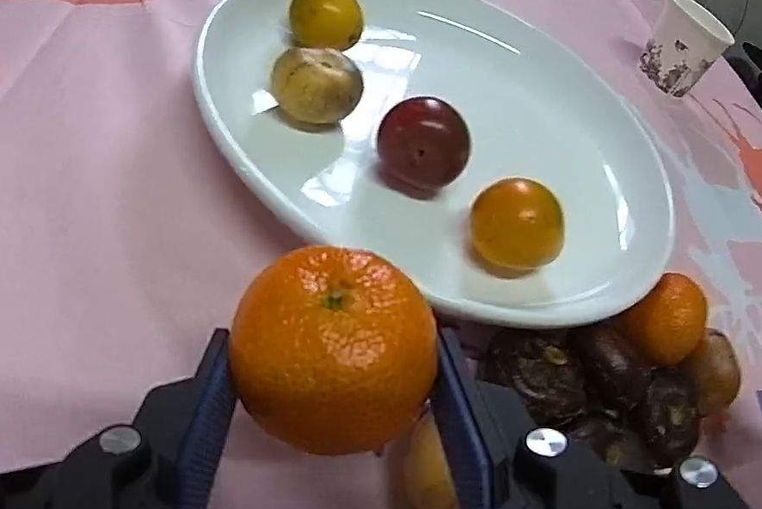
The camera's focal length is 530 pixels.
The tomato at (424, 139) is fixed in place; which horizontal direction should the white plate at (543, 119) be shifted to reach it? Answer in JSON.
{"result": "left"}

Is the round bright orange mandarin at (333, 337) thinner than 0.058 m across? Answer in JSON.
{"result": true}

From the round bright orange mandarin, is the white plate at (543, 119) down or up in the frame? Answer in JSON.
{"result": "up"}

